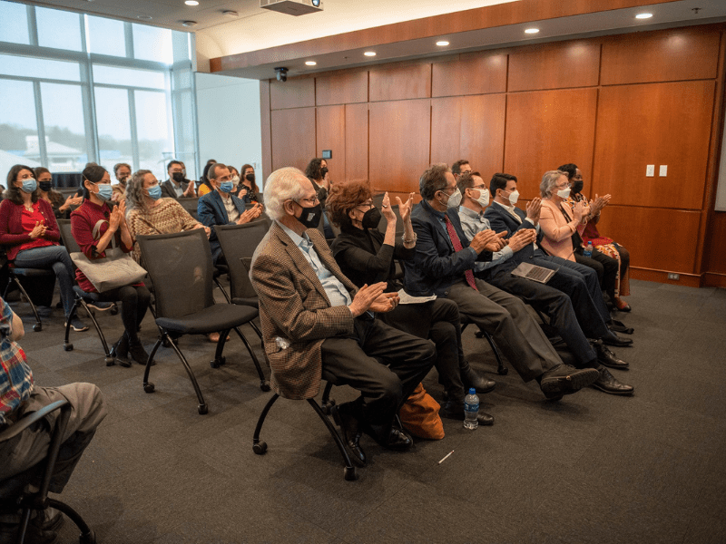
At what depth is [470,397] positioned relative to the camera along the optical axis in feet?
9.27

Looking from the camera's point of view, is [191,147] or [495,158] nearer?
[495,158]

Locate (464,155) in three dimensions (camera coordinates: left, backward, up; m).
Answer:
(-1.47, -7.83, 1.69)

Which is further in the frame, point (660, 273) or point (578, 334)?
point (660, 273)

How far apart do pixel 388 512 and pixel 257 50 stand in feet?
27.5

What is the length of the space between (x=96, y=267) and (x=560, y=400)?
10.5 feet

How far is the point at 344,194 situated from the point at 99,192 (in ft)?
6.80

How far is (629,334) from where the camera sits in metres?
4.44

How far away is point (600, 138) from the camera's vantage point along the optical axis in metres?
6.53

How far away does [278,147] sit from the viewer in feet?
34.0

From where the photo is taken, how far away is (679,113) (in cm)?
597

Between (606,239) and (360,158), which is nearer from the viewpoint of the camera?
(606,239)

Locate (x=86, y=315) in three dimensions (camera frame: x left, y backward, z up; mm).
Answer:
(2572, -5058, -401)

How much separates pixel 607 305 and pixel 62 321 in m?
5.07

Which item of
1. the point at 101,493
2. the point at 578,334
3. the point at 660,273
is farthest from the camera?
the point at 660,273

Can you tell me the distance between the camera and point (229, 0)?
729 centimetres

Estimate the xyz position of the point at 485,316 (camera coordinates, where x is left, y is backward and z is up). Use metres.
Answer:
(-0.72, -3.18, -0.26)

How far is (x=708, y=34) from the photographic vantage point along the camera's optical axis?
223 inches

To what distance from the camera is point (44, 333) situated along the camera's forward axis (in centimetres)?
459

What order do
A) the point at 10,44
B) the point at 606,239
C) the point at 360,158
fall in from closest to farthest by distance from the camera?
the point at 606,239, the point at 360,158, the point at 10,44

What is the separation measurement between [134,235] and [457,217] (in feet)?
7.89

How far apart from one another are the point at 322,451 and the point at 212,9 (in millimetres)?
7205

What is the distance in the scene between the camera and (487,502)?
7.33ft
